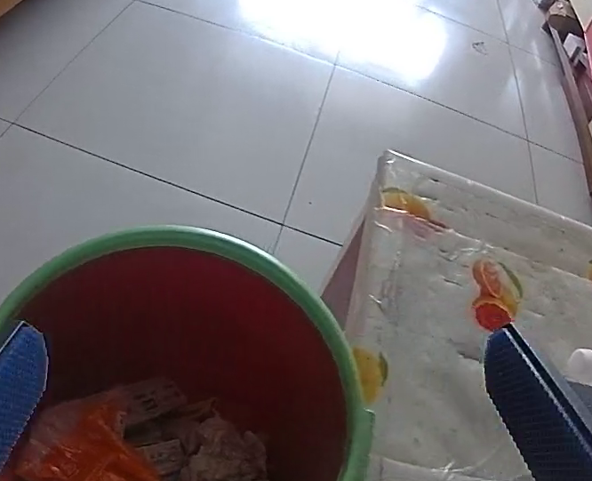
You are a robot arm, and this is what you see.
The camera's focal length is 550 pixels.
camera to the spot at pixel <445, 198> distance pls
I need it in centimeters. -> 51.6 centimeters, roughly.
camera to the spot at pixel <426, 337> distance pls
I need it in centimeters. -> 41.4 centimeters, roughly.
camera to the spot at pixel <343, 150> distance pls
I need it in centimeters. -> 120.7 centimeters, roughly.
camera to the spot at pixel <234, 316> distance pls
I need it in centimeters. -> 40.1 centimeters, roughly.
